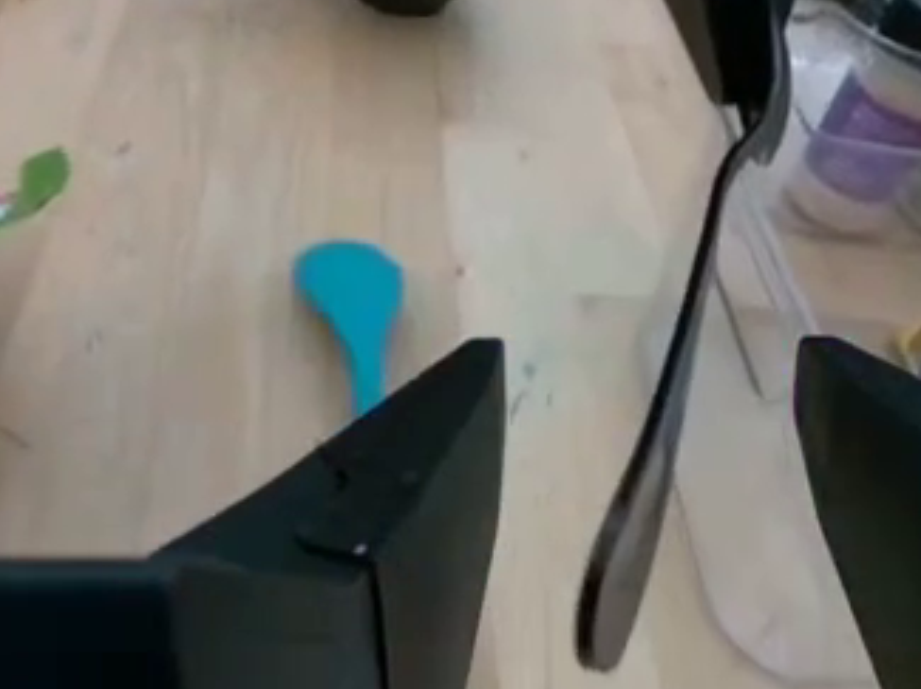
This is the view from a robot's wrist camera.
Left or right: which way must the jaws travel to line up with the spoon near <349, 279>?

Left.

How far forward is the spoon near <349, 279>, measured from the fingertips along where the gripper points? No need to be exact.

Roughly 8in.

